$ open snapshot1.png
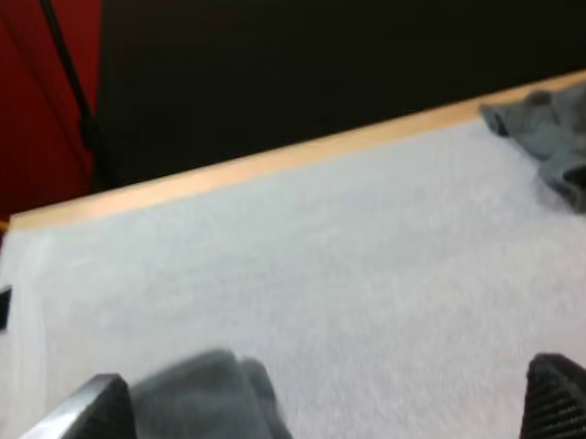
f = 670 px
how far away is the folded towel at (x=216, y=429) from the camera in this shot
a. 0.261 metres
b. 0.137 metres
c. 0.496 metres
c
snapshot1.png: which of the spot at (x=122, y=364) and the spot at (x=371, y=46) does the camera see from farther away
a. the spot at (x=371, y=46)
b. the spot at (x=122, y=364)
a
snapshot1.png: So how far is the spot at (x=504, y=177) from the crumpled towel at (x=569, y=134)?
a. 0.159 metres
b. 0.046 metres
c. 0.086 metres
c
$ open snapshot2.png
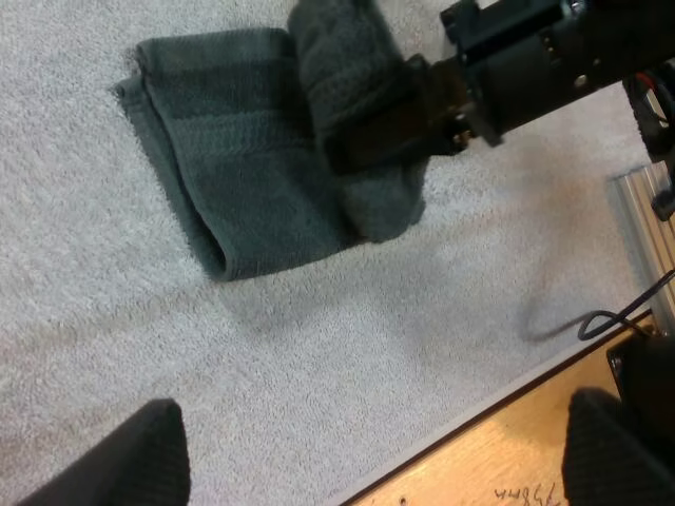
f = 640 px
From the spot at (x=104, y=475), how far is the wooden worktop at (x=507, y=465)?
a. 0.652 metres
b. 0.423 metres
b
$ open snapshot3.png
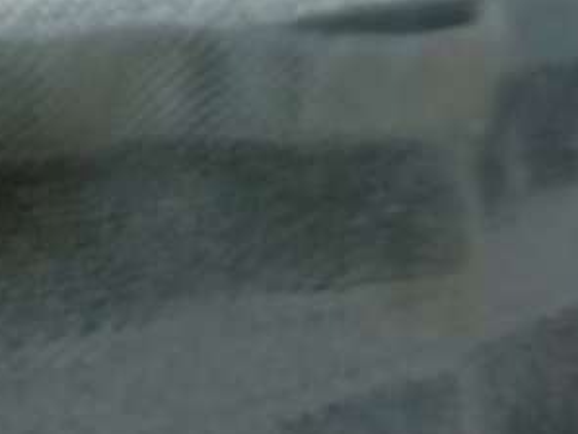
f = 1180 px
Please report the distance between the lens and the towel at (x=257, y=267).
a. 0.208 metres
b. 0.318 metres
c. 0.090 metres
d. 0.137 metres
d
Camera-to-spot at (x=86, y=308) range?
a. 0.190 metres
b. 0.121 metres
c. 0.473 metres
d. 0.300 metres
b
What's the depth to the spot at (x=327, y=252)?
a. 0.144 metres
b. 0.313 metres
a
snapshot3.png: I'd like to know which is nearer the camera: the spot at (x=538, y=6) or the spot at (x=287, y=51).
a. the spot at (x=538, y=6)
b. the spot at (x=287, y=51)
b
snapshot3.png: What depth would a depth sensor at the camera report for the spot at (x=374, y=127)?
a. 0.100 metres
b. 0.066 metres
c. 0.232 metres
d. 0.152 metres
d
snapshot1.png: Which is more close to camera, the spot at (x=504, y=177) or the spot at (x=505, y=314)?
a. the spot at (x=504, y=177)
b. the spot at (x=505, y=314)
b
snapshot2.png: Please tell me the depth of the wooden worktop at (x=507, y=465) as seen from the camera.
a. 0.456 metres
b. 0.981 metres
a
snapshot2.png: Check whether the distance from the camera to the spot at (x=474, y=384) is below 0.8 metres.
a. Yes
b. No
a
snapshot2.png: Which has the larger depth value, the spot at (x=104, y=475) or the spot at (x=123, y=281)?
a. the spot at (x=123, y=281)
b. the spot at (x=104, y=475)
a
